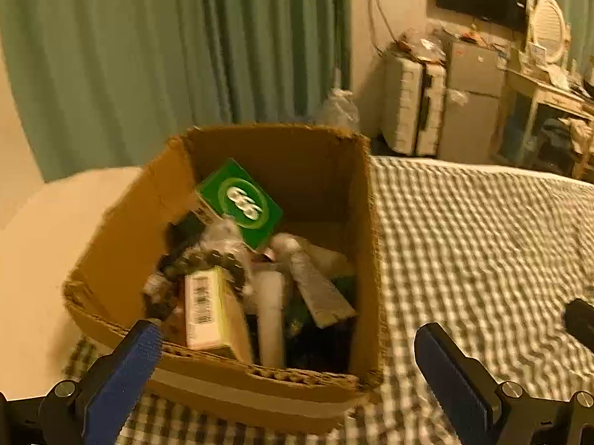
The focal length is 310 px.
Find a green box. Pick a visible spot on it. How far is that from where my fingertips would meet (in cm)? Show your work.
Where the fingertips would meet: pixel (287, 316), depth ~ 13.1 cm
Green box: pixel (230, 193), depth ~ 31.7 cm
Ahead = object depth - fingertip depth = 31.7 - 13.1 = 18.6 cm
Right of the fingertips ~ -5.9 cm
Down from the fingertips ~ -7.9 cm
Total distance = sqrt(ahead**2 + right**2 + down**2) = sqrt(18.6**2 + (-5.9)**2 + (-7.9)**2) = 21.1 cm
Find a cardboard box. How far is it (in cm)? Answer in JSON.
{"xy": [314, 170], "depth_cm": 37.0}
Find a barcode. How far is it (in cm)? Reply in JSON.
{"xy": [203, 314], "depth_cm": 17.8}
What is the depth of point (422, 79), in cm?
142.9
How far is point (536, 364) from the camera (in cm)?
24.4
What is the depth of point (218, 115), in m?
2.035
